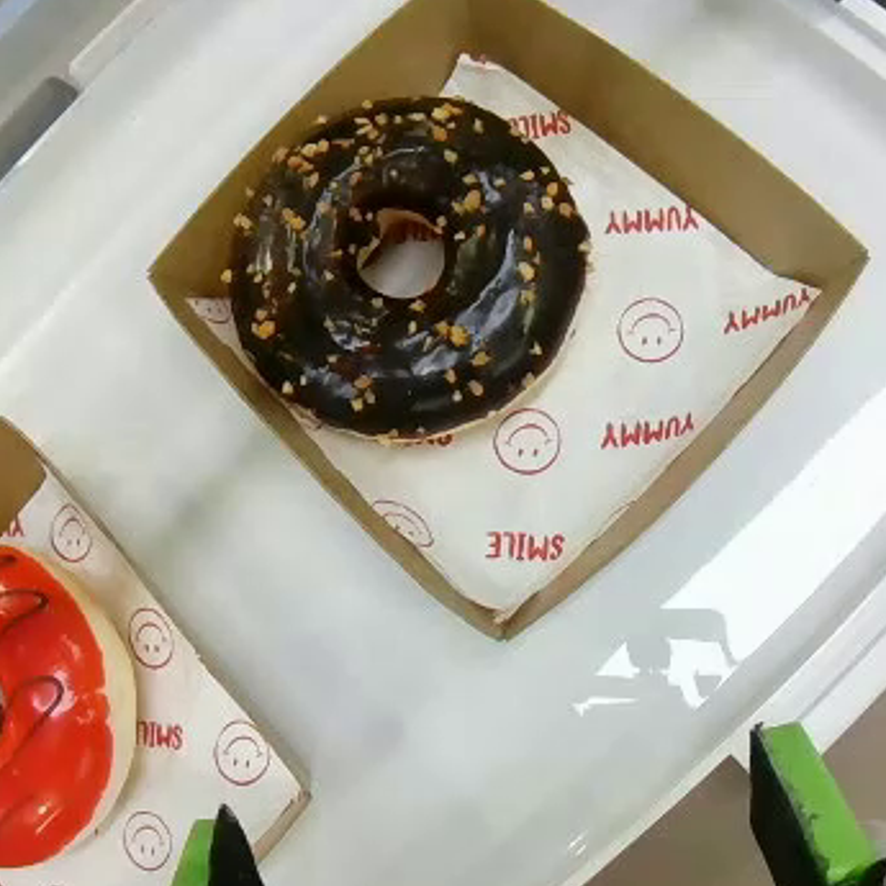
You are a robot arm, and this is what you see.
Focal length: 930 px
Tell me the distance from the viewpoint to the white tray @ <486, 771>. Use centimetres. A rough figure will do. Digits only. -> 23
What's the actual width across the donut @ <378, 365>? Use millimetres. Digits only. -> 91
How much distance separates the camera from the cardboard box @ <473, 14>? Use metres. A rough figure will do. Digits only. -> 0.25
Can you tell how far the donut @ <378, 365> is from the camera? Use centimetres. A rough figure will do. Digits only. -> 22
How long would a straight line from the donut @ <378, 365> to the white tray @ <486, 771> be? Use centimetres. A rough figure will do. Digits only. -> 11
